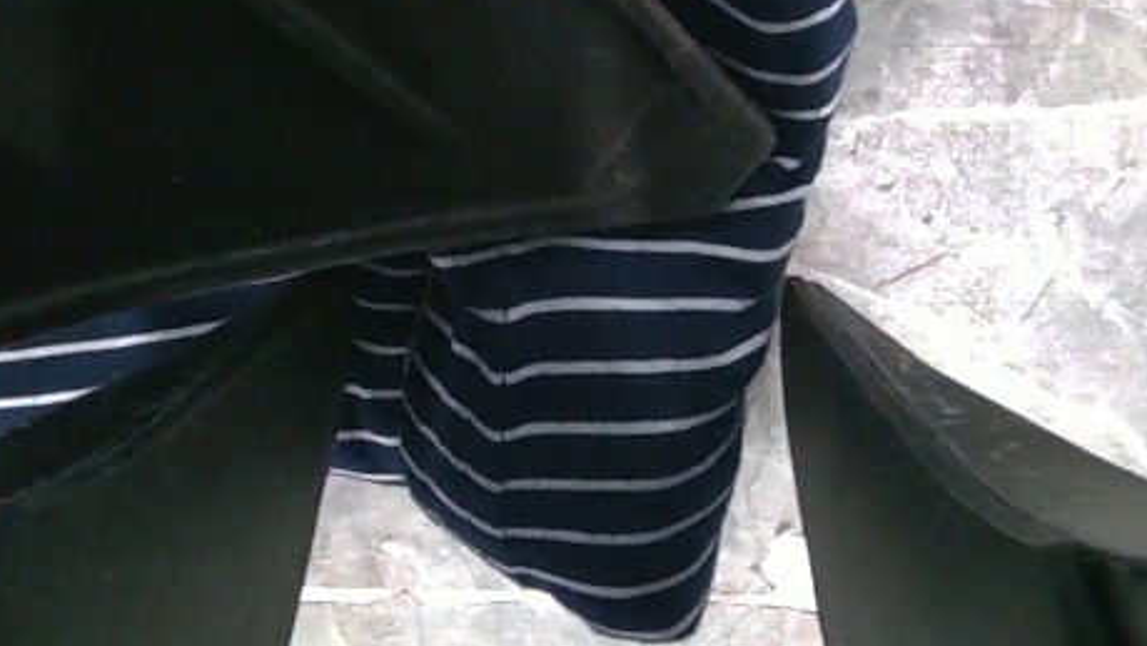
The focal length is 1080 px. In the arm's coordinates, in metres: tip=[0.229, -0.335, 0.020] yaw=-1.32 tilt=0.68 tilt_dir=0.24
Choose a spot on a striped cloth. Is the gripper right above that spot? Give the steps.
Striped cloth: pixel (554, 352)
Spot straight below the gripper: (564, 300)
Gap right in the picture ≈ 0.000 m
Gap up in the picture ≈ 0.002 m
Picture right, in the arm's axes = (cos(yaw), sin(yaw)) = (cos(-1.32), sin(-1.32)) = (0.248, -0.969)
Picture up, in the arm's axes = (-sin(yaw), cos(yaw)) = (0.969, 0.248)
Move = gap right × picture right + gap up × picture up = 0.000 × (0.248, -0.969) + 0.002 × (0.969, 0.248) = (0.002, 0.000) m
New position = tip + move = (0.229, -0.335) + (0.002, 0.000) = (0.231, -0.335) m
Distance to move = √(0.002² + 0.000²) = 0.002 m
Lined up (within 0.02 m)? 0.002 < 0.02, so yes
